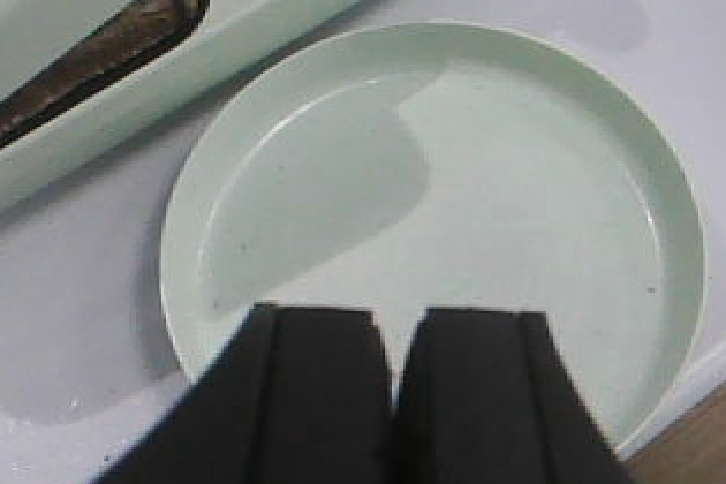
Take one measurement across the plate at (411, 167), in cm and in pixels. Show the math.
True size ≈ 18.2 cm
Edges: (181, 176), (704, 262)
Size in pixels = √((704 - 181)² + (262 - 176)²) = 530 px
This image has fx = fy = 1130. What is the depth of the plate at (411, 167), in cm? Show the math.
Distance = focal length · true size / size in pixels = 1130 · 18.2 / 530 = 38.8 cm
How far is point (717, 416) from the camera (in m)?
1.169
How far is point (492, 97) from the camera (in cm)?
42.9
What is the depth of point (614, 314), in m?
0.381
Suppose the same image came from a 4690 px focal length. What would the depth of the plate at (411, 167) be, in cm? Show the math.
Distance = focal length · true size / size in pixels = 4690 · 18.2 / 530 = 161.1 cm
